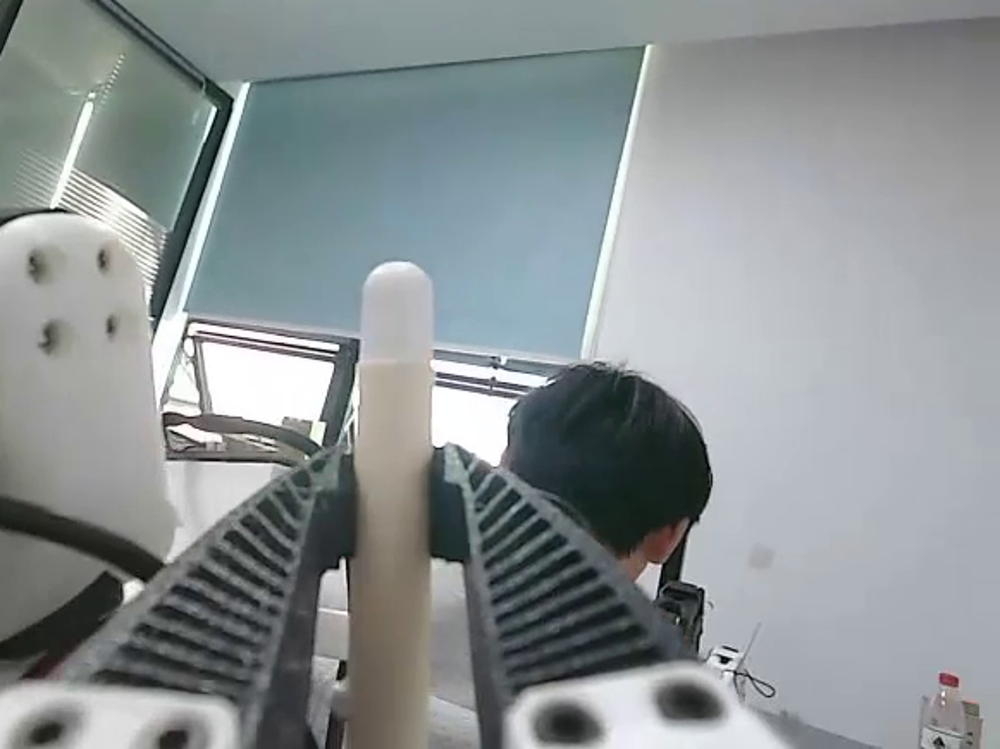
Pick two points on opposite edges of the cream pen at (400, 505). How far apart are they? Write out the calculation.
Real span ≈ 1.2 cm
Endpoints: (358, 504), (425, 506)
Apparent span = √((425 - 358)² + (506 - 504)²) = 67 px
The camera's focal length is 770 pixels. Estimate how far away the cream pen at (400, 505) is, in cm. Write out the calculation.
Depth = focal length · real span / apparent span = 770 · 1.2 / 67 = 13.8 cm
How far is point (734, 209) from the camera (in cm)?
218.6
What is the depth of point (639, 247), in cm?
229.2
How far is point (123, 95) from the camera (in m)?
3.076
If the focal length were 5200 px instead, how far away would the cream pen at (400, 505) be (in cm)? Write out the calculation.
Depth = focal length · real span / apparent span = 5200 · 1.2 / 67 = 93.1 cm
